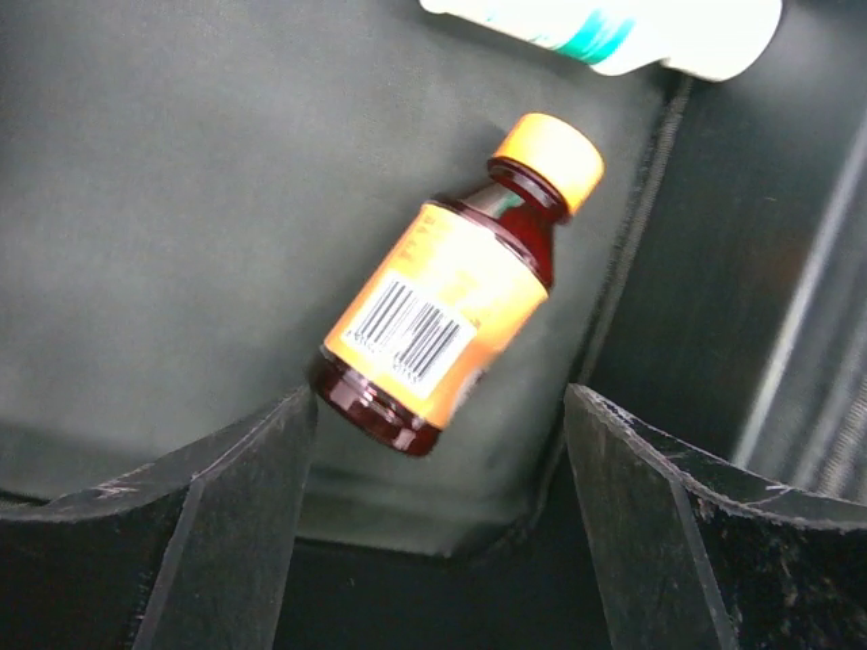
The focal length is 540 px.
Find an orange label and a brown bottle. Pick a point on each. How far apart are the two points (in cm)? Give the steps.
Orange label: at (450, 297), depth ≈ 13.9 cm
Brown bottle: at (468, 271), depth ≈ 13.8 cm
Offset across the image ≈ 0.8 cm
Depth offset = 13.9 − 13.8 = 0.1 cm
Distance = √(offset across the image² + depth offset²) = √(0.8² + 0.1²) = 0.8 cm
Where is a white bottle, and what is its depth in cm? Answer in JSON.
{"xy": [709, 39], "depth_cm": 15.0}
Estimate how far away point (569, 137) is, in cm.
13.9
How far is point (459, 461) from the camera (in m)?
0.202
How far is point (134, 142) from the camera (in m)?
0.153
